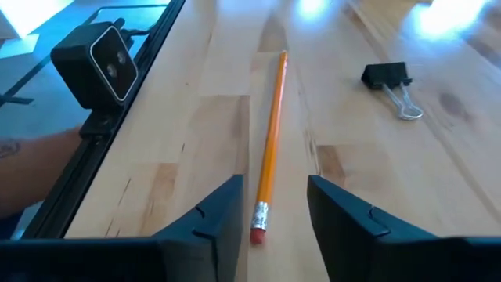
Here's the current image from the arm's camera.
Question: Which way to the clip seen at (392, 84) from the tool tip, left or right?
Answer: right

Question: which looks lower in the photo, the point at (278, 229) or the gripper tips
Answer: the point at (278, 229)

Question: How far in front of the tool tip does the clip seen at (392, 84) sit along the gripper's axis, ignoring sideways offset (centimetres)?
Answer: around 11.1 cm

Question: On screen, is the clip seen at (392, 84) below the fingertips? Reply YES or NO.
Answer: NO

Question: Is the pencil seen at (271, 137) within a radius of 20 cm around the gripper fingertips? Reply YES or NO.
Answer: YES

